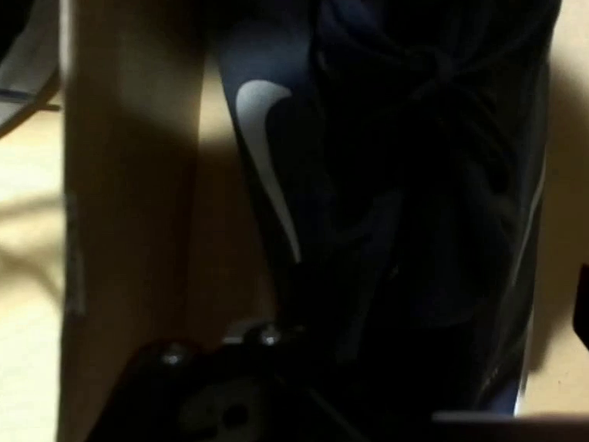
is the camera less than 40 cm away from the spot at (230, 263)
yes
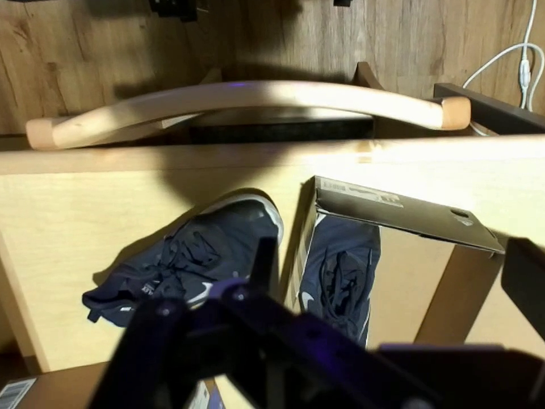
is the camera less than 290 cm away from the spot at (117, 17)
yes
